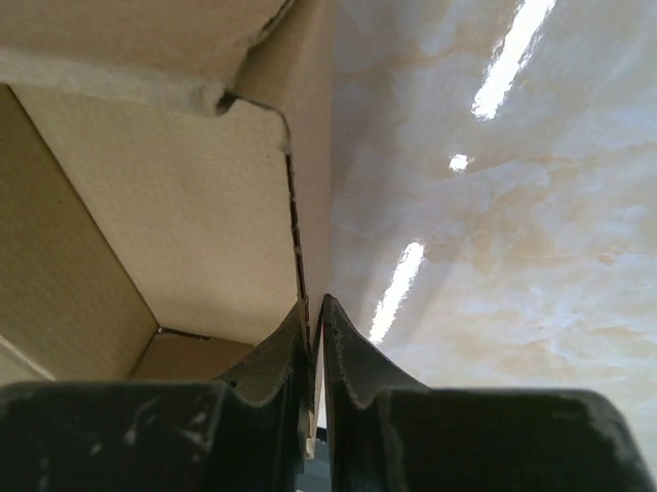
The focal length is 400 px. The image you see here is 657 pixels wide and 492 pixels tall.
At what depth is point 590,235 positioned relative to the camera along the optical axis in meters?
0.146

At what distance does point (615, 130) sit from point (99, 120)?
16.0 centimetres

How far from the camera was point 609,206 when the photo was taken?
137 millimetres

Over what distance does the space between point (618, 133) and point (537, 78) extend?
0.105 feet

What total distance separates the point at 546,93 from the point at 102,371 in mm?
202

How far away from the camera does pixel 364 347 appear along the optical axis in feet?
0.312

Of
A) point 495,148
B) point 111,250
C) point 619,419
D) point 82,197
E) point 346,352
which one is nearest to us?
point 619,419

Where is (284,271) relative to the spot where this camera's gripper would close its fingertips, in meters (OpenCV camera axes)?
(-0.014, -0.011, 0.015)

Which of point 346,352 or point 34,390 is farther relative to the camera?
point 346,352

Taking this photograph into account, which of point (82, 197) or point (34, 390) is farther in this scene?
point (82, 197)

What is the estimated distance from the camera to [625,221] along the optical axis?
0.459 feet

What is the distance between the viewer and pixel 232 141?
0.412 feet

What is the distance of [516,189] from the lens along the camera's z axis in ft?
0.455

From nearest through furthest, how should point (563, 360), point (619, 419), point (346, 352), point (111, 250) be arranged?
point (619, 419)
point (346, 352)
point (111, 250)
point (563, 360)

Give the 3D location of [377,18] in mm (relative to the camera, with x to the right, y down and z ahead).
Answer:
(14, -64, 111)

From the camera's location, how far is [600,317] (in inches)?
6.81

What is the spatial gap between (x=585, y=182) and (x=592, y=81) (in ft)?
0.114

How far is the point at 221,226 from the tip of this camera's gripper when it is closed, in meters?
0.047

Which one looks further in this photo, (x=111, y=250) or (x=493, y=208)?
(x=111, y=250)

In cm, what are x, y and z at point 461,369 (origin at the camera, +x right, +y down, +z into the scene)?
(7.2, 6.5, 21.8)

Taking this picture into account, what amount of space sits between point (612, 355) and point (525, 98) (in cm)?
14.1

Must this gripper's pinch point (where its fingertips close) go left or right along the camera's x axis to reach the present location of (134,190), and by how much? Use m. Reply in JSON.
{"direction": "left", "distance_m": 0.067}

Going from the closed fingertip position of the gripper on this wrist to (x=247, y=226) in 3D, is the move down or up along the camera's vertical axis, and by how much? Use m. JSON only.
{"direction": "up", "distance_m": 0.029}

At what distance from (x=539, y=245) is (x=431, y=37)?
88 mm

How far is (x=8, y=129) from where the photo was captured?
0.404 feet

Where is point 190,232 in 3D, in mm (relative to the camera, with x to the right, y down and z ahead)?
(-54, -7, 157)

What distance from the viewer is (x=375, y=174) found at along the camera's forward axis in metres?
0.145
